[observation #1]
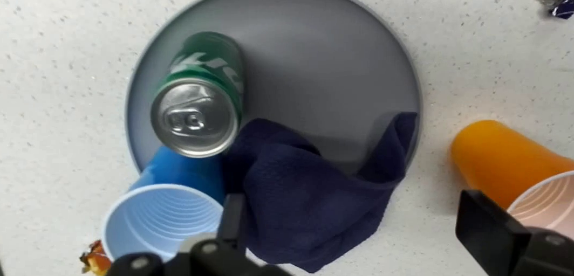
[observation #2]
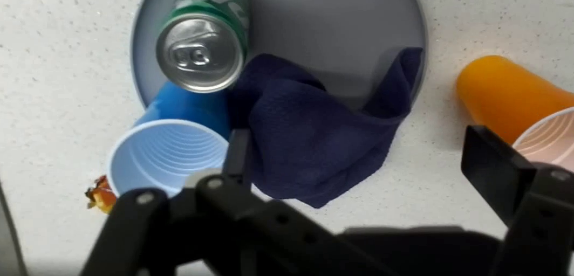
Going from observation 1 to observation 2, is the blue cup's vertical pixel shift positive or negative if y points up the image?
positive
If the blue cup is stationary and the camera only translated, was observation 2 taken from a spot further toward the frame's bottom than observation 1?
yes
